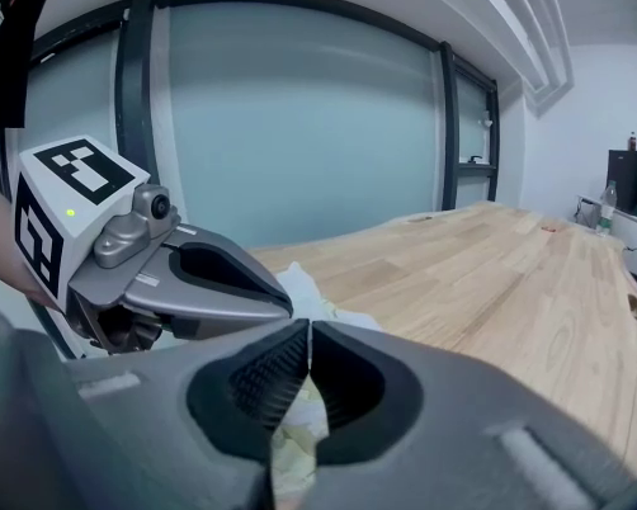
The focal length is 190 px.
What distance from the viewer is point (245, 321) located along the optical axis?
11.0 centimetres

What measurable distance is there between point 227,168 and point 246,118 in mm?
221

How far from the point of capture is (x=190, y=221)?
0.717 meters

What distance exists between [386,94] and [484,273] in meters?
1.008

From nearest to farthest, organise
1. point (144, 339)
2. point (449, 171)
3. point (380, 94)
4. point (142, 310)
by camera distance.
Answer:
point (142, 310)
point (144, 339)
point (380, 94)
point (449, 171)

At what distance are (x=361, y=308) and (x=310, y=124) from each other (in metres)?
0.799

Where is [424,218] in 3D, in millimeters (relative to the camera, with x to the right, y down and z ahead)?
(397, -126, 666)

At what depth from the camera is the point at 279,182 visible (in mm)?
797

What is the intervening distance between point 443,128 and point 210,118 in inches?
54.92

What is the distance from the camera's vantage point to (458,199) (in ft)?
4.587

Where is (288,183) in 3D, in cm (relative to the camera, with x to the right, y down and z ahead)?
(-13.2, -32.0, 81.4)

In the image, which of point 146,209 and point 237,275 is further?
point 237,275

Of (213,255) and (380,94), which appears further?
(380,94)

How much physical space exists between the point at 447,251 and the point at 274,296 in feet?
1.474

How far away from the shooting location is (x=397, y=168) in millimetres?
1014

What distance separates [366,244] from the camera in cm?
50.2

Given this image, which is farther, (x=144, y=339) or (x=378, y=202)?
(x=378, y=202)

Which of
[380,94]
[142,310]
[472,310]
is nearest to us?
[142,310]

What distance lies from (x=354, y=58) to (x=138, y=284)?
116.5 cm

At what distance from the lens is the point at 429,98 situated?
2.967 ft

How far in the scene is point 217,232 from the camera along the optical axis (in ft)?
2.570

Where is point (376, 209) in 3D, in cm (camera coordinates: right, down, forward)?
(33.5, -25.4, 106.9)

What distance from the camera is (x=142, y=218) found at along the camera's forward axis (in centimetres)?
9.8
